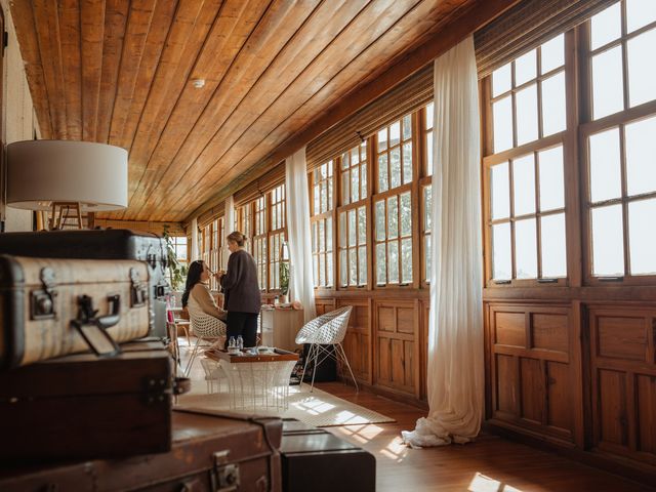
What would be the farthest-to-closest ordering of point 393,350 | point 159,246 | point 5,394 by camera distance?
point 393,350 > point 159,246 > point 5,394

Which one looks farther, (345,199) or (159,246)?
(345,199)

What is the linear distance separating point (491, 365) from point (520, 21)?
2.20m

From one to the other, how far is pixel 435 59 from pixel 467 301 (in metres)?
1.79

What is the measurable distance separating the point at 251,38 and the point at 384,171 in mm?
2030

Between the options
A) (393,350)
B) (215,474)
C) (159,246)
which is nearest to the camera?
(215,474)

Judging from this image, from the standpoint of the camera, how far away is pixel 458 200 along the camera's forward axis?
4.30 metres

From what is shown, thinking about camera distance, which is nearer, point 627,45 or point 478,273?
point 627,45

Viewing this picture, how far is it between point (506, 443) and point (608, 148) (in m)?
1.90

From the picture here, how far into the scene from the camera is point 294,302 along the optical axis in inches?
290

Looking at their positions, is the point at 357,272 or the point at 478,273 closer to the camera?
the point at 478,273

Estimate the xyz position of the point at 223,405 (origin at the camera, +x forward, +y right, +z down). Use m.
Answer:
(5.24, -0.85, 1.31)

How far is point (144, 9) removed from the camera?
4.18 m

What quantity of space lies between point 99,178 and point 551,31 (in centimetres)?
256

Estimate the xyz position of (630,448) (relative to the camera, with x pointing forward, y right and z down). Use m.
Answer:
(3.20, 1.52, 1.02)

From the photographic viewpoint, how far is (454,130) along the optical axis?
4371 mm

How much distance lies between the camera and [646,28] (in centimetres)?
323

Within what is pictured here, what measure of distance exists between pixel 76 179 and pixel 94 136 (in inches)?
200

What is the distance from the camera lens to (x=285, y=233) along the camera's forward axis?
29.9 feet

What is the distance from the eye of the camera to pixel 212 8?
4.17 m

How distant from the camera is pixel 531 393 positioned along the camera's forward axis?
3932 mm

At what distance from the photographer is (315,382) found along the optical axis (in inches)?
265

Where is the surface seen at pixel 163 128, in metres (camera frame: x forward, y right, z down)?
(7.20, -1.86, -1.32)
